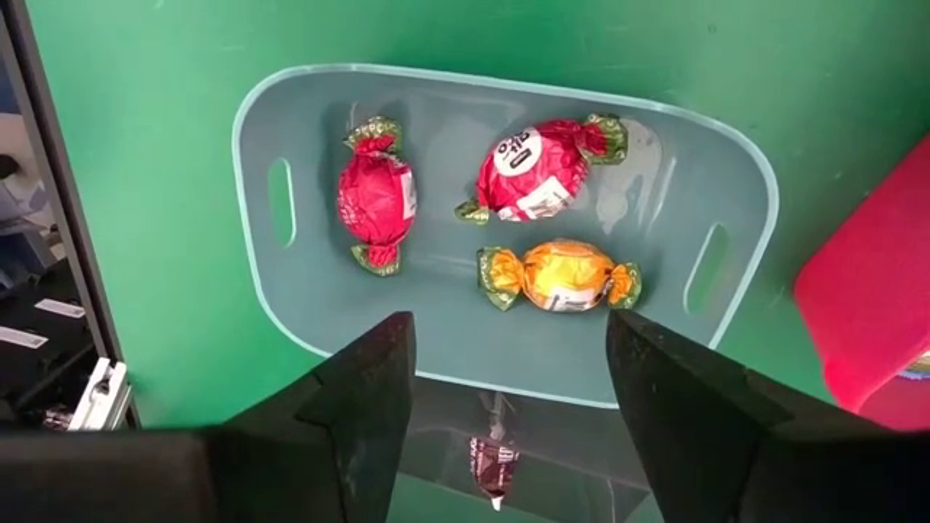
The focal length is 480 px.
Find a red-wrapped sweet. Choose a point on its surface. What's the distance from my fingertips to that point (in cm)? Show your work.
Where the fingertips would meet: at (509, 341), depth ≈ 10.9 cm
Red-wrapped sweet: at (375, 198), depth ≈ 18.1 cm
Forward = object depth − fingertip depth = 18.1 − 10.9 = 7.2 cm
Right of the fingertips ≈ -4.4 cm
Down from the fingertips ≈ -4.2 cm
Total distance = √(forward² + right² + down²) = √(7.2² + (-4.4)² + (-4.2)²) = 9.4 cm
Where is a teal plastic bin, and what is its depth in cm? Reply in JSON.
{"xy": [676, 209], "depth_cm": 17.8}
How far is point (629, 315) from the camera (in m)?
0.100
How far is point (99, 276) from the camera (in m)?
0.259
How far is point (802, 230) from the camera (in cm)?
18.7
